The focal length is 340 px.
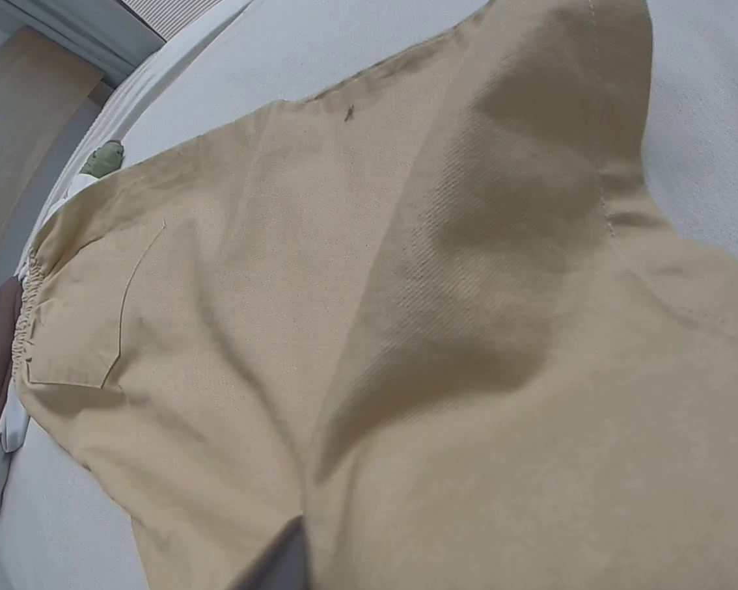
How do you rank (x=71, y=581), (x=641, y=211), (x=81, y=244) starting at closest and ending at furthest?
(x=641, y=211) → (x=71, y=581) → (x=81, y=244)

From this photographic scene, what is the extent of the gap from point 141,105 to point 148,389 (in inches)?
22.07

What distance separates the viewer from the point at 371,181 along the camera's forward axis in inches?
5.49

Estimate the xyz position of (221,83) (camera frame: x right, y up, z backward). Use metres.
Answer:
(-0.149, 0.226, -0.310)

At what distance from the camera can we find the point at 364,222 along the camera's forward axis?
0.429ft

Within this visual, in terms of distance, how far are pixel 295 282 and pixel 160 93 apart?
0.574 meters

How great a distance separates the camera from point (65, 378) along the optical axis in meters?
0.185

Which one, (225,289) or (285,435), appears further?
(225,289)

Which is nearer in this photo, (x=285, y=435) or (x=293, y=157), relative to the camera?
(x=285, y=435)

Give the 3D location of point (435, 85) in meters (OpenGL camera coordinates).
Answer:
(0.033, 0.102, -0.153)

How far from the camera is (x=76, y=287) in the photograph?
21.9 cm

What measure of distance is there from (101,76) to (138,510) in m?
1.555

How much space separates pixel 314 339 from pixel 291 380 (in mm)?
19

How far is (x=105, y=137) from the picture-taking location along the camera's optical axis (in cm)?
60.2

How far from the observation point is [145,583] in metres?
0.110

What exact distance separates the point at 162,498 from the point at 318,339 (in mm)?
110

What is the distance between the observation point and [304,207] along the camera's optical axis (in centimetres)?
14.7

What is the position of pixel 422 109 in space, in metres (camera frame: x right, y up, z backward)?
(0.024, 0.083, -0.143)

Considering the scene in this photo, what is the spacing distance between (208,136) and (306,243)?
12.7 centimetres

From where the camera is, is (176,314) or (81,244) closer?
(176,314)

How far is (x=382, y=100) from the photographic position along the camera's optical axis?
158 millimetres

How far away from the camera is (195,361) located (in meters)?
0.159

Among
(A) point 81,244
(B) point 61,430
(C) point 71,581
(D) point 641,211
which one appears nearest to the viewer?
(D) point 641,211
